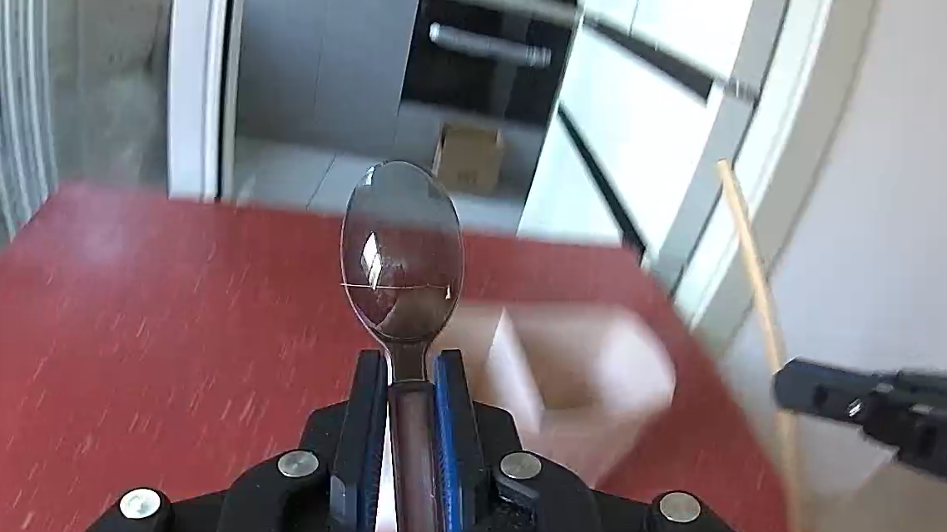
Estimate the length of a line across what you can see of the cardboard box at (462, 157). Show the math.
Physical span ≈ 25.4 cm
Endpoints: (436, 152), (502, 165)
Apparent span = √((502 − 436)² + (165 − 152)²) = 67 px
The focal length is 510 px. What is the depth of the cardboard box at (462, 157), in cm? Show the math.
Depth = focal length × physical span / apparent span = 510 × 25.4 / 67 = 193.3 cm
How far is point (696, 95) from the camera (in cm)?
64.1
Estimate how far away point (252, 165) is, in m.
1.907
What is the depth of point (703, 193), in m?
0.641
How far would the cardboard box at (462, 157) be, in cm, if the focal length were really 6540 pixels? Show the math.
Depth = focal length × physical span / apparent span = 6540 × 25.4 / 67 = 2479.3 cm
